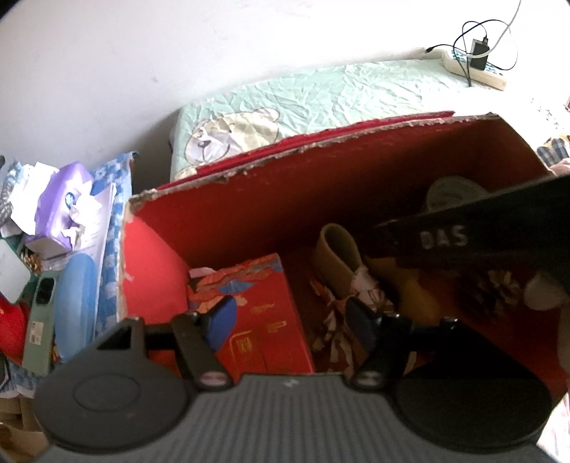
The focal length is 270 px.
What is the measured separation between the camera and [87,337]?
9.08 inches

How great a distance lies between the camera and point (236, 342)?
0.176 m

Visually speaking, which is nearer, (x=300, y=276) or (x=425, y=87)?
(x=300, y=276)

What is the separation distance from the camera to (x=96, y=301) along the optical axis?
0.878 ft

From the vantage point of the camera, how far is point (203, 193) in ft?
0.513

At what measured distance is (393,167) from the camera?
18.9 centimetres

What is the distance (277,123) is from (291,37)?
212mm

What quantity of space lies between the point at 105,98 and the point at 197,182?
0.456 metres

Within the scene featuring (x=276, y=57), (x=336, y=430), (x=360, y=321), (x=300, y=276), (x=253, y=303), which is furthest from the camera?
(x=276, y=57)

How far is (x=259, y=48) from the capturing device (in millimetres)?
407

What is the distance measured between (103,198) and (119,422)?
430 mm

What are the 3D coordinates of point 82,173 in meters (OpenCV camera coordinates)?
(-0.368, -0.111, 0.351)

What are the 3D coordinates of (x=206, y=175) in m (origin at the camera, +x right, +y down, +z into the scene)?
(-0.050, -0.036, 0.148)

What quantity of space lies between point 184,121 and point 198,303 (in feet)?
1.180

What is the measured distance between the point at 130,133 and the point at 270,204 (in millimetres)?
474

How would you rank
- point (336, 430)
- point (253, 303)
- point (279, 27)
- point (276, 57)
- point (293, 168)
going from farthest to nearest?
1. point (276, 57)
2. point (279, 27)
3. point (253, 303)
4. point (293, 168)
5. point (336, 430)

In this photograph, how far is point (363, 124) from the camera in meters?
0.155

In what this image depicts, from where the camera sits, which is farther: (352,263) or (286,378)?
(352,263)

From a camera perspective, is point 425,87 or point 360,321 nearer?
point 360,321

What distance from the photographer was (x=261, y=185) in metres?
0.167

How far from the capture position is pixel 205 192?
6.14 inches

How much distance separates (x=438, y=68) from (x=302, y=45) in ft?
1.037

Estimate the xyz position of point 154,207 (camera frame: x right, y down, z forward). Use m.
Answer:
(-0.087, -0.018, 0.152)
